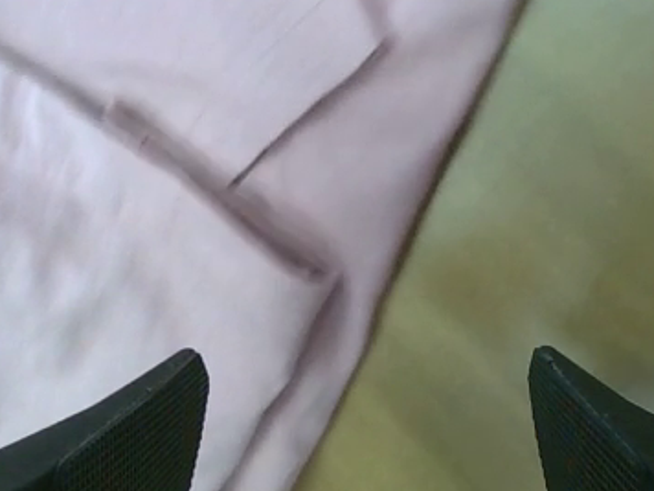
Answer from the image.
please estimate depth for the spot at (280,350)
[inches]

7.8 in

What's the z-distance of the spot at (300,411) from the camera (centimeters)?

21.7 cm

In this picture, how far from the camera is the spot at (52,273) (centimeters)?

22.8 cm

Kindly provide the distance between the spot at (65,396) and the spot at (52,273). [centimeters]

4.2 cm

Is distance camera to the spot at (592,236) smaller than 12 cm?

nope

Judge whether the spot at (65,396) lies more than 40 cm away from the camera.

nope

